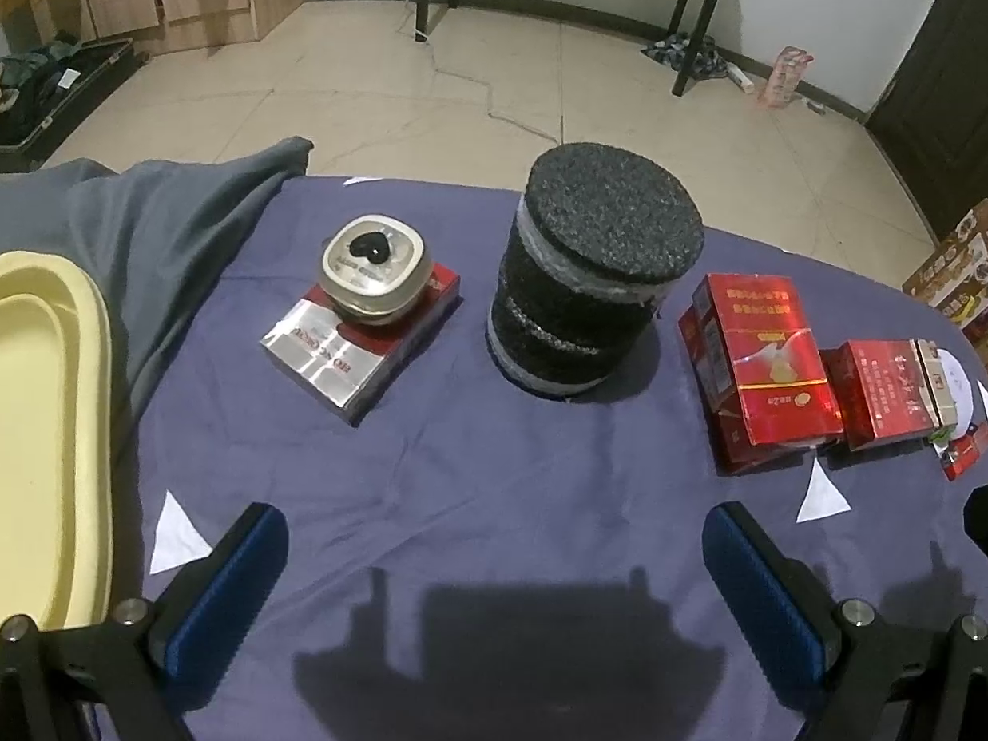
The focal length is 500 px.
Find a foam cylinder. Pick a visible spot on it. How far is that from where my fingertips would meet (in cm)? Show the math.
Where the fingertips would meet: at (494, 507), depth ≈ 13.1 cm
Foam cylinder: at (607, 228), depth ≈ 15.7 cm
Forward = object depth - fingertip depth = 15.7 - 13.1 = 2.6 cm
Right of the fingertips ≈ 3.8 cm
Down from the fingertips ≈ -8.5 cm
Straight-line distance = √(forward² + right² + down²) = √(2.6² + 3.8² + (-8.5)²) = 9.7 cm
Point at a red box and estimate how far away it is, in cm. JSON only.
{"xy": [748, 340], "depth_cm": 20.7}
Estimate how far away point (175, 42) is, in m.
1.157
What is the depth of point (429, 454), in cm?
21.7
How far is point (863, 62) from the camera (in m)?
1.250
